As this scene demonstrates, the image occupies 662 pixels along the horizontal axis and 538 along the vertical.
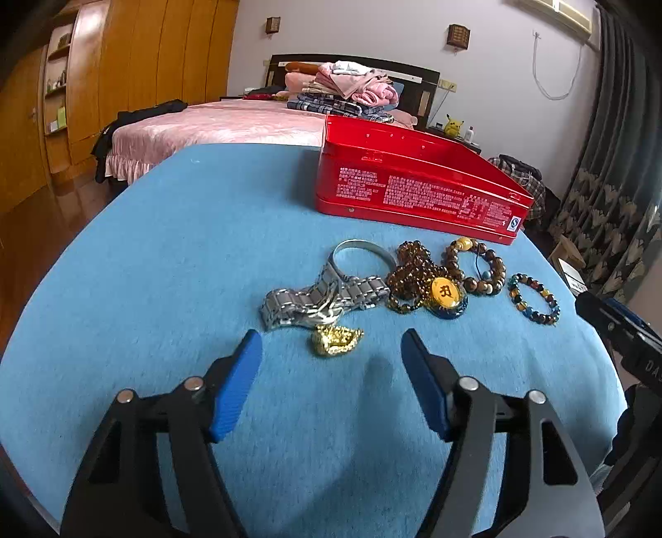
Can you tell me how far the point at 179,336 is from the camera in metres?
0.12

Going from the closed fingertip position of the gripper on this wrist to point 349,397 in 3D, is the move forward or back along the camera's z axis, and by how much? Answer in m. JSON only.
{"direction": "back", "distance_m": 0.021}

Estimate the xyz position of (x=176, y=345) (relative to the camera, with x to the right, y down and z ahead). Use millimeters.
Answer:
(-83, 39, 113)

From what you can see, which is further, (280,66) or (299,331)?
(280,66)

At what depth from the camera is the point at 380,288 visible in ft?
0.51

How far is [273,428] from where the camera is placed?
0.305ft

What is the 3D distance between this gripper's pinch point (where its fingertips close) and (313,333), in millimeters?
11

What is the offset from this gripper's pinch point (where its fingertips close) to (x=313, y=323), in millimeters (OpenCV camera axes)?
(-11, -7, 5)

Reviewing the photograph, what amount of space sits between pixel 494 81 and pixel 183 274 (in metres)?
2.63

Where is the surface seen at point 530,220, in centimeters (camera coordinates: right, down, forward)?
(173.3, -45.1, 171.1)

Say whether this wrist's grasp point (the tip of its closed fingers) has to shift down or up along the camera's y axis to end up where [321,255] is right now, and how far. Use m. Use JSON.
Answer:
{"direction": "up", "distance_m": 0.047}

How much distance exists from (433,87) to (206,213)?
2452mm

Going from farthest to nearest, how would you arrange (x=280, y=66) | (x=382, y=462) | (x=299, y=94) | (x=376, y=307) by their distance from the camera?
(x=280, y=66) > (x=299, y=94) > (x=376, y=307) > (x=382, y=462)

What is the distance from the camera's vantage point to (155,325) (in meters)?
0.12

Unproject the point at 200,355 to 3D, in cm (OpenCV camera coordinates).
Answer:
(-6.8, 4.2, 11.2)

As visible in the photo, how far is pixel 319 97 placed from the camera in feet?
4.07

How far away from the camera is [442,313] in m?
0.16

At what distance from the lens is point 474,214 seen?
0.761 feet

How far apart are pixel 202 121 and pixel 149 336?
104.6 centimetres

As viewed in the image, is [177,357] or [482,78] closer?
[177,357]

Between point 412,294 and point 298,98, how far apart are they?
1598 millimetres

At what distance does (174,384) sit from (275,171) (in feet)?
0.93

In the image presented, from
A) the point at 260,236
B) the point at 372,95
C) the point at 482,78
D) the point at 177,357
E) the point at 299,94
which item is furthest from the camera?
the point at 482,78

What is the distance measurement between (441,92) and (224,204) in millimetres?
2462

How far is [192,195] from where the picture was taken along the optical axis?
23.6 centimetres

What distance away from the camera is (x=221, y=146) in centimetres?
39.9

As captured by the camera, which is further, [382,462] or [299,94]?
[299,94]
